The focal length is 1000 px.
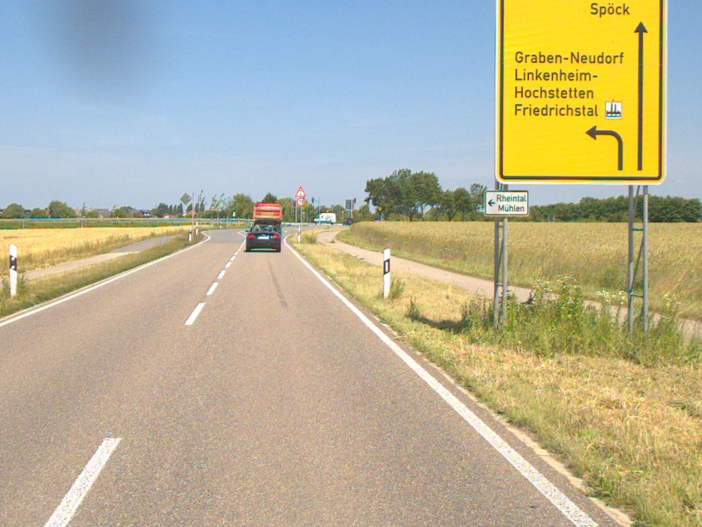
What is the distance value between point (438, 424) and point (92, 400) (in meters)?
3.00

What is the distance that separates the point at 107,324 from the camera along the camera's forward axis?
15049 millimetres

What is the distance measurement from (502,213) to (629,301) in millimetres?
11092

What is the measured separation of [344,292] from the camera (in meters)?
22.5

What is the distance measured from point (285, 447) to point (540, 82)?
785cm

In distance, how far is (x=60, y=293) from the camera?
21.2 m

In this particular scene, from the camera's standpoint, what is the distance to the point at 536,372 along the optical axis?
1064 centimetres

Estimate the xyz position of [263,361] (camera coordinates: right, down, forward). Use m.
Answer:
(-0.98, 1.05, 11.24)

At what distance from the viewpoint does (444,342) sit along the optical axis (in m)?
12.7

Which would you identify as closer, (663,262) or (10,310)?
(10,310)

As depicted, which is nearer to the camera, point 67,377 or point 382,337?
point 67,377

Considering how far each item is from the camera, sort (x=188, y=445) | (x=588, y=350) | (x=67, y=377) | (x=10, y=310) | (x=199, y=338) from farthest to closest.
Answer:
(x=10, y=310) > (x=199, y=338) > (x=588, y=350) > (x=67, y=377) > (x=188, y=445)

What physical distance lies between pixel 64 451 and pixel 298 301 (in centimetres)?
1297

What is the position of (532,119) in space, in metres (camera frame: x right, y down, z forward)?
(2.39, -1.81, 13.35)

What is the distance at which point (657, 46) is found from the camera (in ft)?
44.1

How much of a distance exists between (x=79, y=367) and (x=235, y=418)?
3.20 m

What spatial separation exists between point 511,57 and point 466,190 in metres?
1.77

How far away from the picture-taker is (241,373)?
10286 mm

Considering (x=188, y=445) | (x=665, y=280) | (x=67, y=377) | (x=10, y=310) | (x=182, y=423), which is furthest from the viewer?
(x=665, y=280)

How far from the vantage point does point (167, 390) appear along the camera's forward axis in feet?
30.2

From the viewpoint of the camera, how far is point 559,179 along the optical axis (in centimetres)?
1546

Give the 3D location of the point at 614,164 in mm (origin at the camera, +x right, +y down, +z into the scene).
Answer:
(3466, -1247, 13468)

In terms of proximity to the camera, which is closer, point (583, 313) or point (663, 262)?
point (583, 313)
